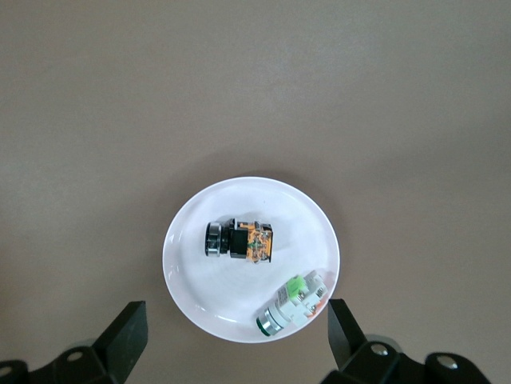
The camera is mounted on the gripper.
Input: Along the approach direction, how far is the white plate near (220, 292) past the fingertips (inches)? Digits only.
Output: 6.7
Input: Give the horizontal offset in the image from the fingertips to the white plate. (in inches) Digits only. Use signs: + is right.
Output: -1.1
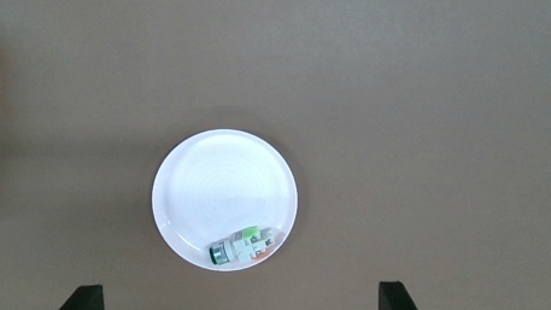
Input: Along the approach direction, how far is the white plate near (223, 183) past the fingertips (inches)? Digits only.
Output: 17.1
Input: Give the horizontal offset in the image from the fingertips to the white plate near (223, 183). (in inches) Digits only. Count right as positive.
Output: -1.9
